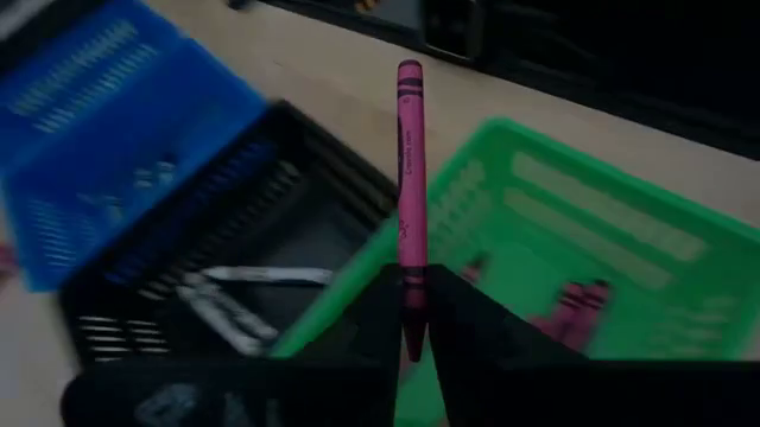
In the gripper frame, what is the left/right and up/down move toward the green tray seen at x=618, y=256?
Right by 3.8 in / down by 0.8 in

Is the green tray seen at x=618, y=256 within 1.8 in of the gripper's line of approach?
Nope

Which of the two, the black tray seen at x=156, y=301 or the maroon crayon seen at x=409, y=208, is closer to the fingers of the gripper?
The maroon crayon

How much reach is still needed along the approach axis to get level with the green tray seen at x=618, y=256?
2.3 in

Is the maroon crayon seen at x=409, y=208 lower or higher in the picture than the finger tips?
Higher

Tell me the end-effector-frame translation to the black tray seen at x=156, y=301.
Left by 5.7 in / down by 2.7 in / forward by 3.8 in

